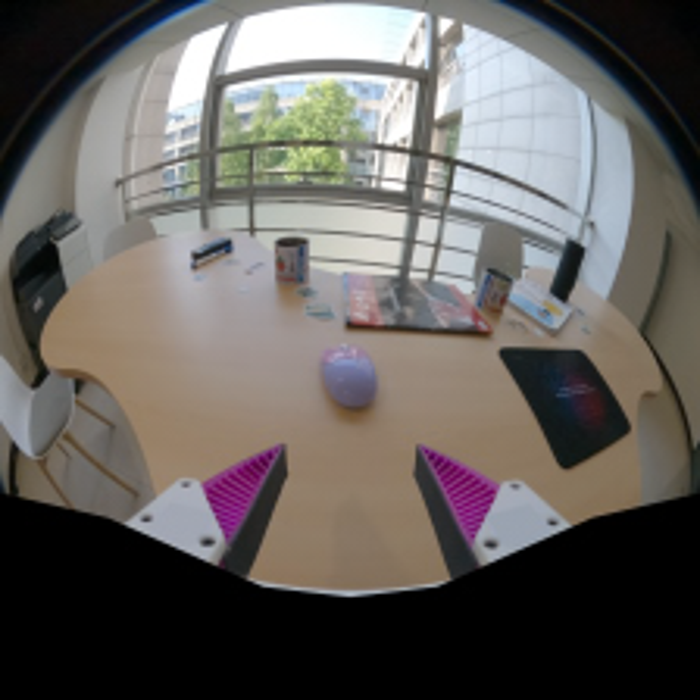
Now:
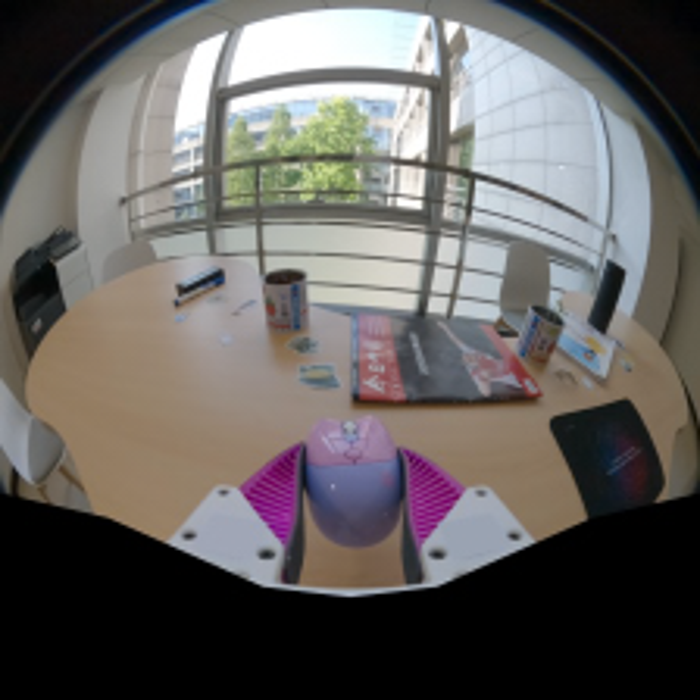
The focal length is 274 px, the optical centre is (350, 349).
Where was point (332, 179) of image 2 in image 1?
[317, 160]
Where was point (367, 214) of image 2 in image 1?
[351, 194]
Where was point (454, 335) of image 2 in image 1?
[424, 290]
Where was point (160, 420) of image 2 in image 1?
[197, 344]
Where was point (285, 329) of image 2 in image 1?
[292, 282]
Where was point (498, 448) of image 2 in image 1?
[454, 361]
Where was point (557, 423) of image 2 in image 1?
[506, 353]
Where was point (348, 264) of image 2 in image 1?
[333, 240]
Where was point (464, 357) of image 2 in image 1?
[429, 303]
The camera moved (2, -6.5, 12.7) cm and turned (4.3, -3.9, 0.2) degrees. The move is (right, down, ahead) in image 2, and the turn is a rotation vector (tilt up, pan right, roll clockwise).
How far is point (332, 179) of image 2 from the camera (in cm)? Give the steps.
Same point in image 1: (317, 160)
Lens distortion: too large to triangulate
Estimated depth ~ 143.9 cm
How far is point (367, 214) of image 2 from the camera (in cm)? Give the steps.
Same point in image 1: (351, 194)
Lens distortion: too large to triangulate
Estimated depth ~ 157.4 cm
